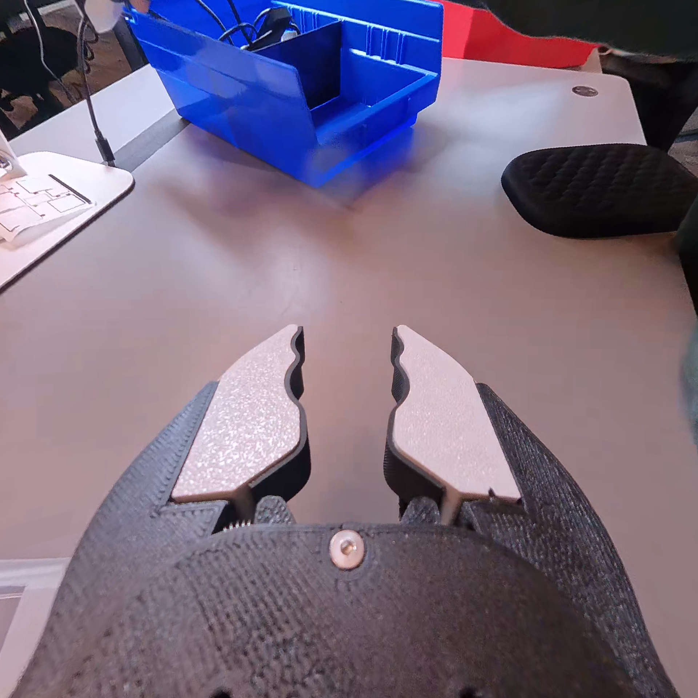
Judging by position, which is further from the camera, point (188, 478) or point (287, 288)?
point (287, 288)

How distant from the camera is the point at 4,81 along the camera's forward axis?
1.345m

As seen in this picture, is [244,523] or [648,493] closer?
[244,523]

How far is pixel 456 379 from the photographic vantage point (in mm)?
95

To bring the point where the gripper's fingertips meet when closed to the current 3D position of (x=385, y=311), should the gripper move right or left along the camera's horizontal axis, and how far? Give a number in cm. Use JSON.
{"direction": "right", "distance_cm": 3.0}

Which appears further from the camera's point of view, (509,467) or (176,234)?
(176,234)

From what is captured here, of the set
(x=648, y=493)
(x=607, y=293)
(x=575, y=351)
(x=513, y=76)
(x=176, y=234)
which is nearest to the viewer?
(x=648, y=493)

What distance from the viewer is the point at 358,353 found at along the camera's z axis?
0.216 meters

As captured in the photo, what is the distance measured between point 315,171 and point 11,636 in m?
0.370

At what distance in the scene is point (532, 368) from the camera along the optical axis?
20.8 centimetres

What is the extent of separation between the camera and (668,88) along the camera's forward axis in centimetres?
64.3

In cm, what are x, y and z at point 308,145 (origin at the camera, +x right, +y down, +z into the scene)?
(-3.7, -18.7, 26.9)

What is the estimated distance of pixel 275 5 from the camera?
40.8cm

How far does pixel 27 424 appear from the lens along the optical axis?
190mm

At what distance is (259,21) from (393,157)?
29.8 centimetres

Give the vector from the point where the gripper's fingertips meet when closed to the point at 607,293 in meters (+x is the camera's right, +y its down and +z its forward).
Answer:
(0.213, -0.036, 0.097)

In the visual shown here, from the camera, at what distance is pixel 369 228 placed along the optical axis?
0.285 metres

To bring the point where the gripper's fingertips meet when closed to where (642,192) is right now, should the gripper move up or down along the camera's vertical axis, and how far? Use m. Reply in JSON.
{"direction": "up", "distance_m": 0.139}

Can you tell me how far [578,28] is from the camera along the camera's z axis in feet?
0.534

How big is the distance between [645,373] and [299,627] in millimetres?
271

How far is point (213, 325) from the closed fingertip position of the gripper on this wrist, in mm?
136

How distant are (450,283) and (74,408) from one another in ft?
0.956

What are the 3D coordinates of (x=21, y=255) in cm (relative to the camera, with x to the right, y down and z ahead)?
(-29.2, -8.3, 26.2)

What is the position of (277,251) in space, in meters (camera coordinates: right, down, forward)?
(-0.066, -0.090, 0.270)

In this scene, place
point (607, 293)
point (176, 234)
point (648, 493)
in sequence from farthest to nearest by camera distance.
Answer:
1. point (176, 234)
2. point (607, 293)
3. point (648, 493)
